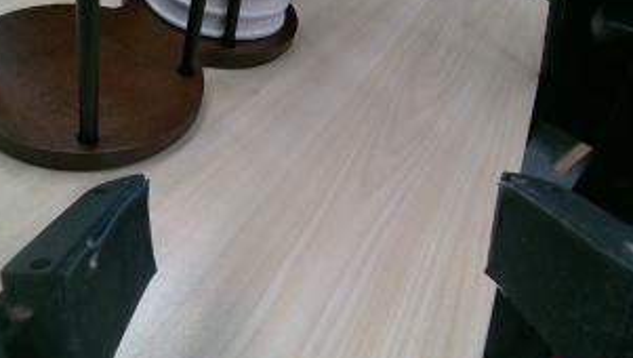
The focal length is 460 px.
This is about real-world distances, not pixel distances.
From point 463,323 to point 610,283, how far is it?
13.5 cm

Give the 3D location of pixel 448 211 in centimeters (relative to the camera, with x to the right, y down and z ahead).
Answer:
(6.7, 1.6, 23.9)

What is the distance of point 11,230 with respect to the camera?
153mm

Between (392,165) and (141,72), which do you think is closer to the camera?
(141,72)

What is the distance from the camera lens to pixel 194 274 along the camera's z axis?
0.551 feet

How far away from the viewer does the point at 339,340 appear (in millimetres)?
172

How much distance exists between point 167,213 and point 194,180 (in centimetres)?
2.2

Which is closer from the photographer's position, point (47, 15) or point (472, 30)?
point (47, 15)

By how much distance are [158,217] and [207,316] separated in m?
0.045

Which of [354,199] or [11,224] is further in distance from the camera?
[354,199]

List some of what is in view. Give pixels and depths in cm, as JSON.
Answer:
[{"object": "holder", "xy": [64, 76], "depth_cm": 19.2}]

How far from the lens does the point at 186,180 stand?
0.194 meters

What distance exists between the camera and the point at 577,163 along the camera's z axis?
1.591 metres

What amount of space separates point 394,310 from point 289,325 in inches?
1.81

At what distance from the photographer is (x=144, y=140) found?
186 millimetres

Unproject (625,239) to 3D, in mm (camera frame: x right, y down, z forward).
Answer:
(48, 9, 76)

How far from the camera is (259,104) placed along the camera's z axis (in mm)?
243

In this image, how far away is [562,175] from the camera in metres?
1.547
